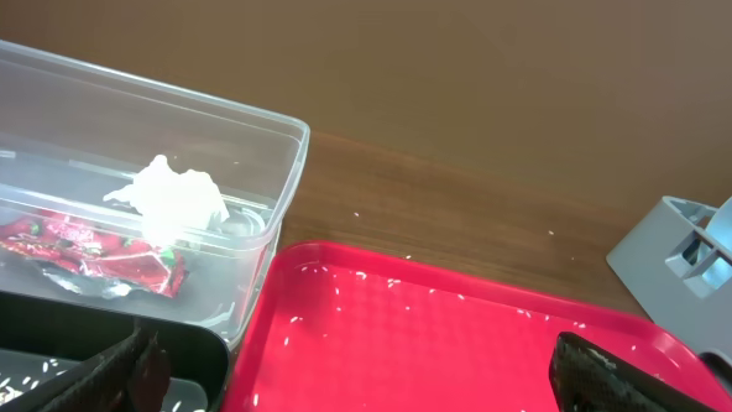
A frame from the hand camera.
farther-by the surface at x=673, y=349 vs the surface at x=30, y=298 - 17.5 cm
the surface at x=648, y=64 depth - 55.5 cm
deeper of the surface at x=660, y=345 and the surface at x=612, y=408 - the surface at x=660, y=345
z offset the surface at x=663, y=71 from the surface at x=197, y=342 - 32.9 cm
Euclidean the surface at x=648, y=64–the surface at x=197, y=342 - 64.6 cm
